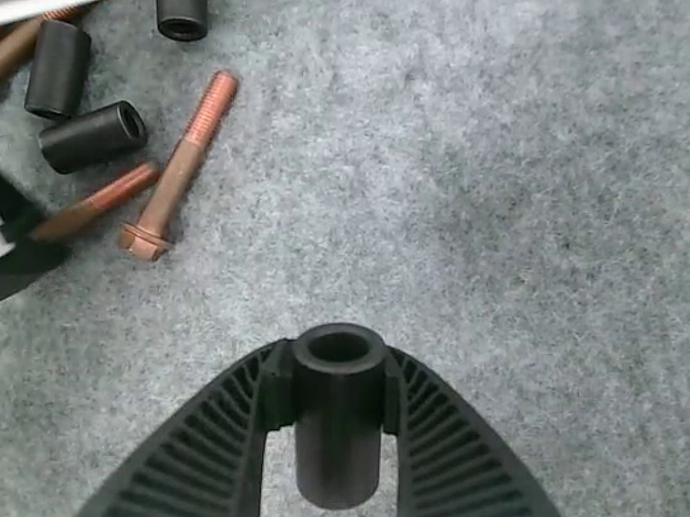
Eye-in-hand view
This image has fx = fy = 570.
Judge whether the loose copper bolt seen at (x=182, y=166) lies more than 300 mm away from the camera. True or false? Answer: false
how far the short black cylindrical sleeve seen at (x=336, y=420) from point (x=444, y=396)
[mm] A rough figure will do. Answer: 24
Which is at a greater distance from the camera, point (x=168, y=455) or point (x=405, y=112)? Answer: point (x=405, y=112)
i need the depth for the short black cylindrical sleeve seen at (x=336, y=420)
[mm] A rough figure will do. Answer: 118
